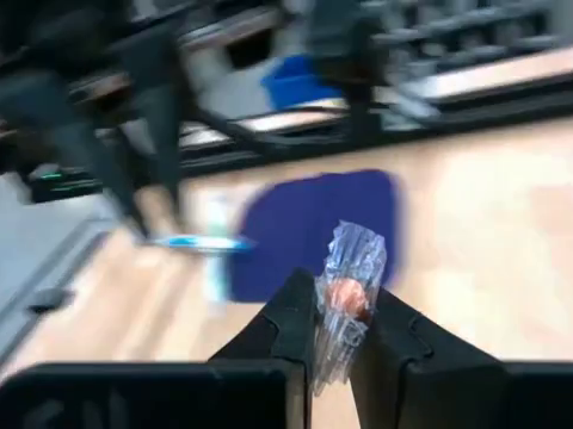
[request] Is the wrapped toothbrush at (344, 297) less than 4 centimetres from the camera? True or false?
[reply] false
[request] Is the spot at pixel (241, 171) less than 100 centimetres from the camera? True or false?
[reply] true
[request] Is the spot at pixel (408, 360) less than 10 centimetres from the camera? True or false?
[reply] true
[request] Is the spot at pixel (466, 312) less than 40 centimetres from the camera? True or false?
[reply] true
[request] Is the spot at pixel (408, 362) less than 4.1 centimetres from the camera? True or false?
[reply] false
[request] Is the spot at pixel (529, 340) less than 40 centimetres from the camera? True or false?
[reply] true
